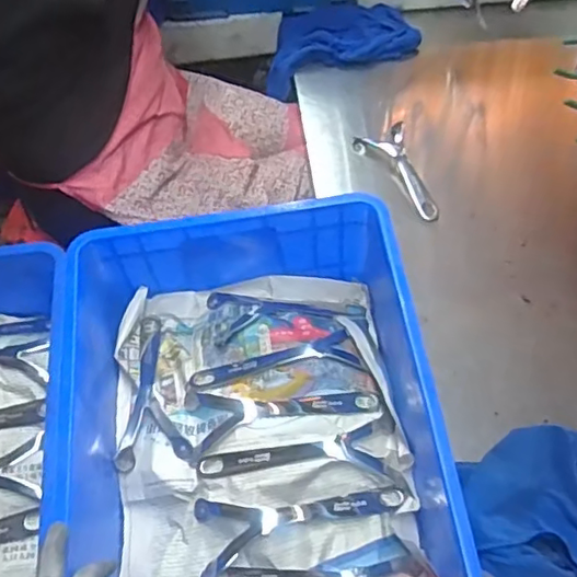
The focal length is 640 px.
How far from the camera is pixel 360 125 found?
1232 millimetres

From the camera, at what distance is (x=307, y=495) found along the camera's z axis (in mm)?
655

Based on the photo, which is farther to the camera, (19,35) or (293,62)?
(293,62)

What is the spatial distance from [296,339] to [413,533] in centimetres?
25.2

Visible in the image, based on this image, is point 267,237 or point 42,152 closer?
point 267,237

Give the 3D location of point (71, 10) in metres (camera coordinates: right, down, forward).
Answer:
(-0.243, -0.308, 0.755)

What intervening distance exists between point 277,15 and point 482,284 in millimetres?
640

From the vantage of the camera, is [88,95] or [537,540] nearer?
[537,540]

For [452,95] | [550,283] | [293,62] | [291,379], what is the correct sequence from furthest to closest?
[452,95]
[293,62]
[550,283]
[291,379]

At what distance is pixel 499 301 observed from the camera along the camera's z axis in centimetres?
88.4

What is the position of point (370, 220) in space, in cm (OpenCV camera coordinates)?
(9.0, -7.2, 71.5)

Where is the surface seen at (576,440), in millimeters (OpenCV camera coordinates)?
(339, 180, 740)

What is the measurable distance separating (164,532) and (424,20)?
40.73 inches

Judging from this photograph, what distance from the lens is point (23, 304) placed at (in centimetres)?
78.0

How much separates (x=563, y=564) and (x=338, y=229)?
0.45m

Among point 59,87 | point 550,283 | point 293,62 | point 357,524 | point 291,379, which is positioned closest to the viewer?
point 357,524

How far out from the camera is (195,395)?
727 mm

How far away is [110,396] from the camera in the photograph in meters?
0.74

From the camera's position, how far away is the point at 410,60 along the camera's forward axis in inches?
46.35

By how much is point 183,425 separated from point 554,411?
46.2 cm

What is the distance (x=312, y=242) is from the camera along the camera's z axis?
0.76 meters

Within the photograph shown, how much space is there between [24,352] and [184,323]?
0.613 ft

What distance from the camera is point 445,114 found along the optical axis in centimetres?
129.1
